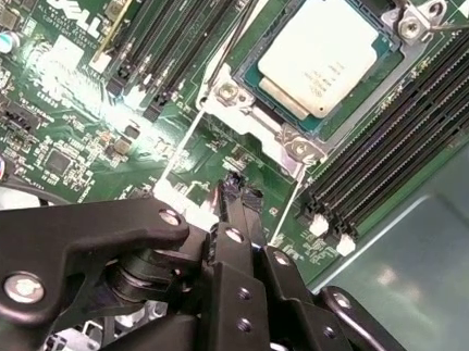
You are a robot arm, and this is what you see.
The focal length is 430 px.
How wide should I open the fingers to get around the cpu? (in cm) Digits only.
=> 4.3
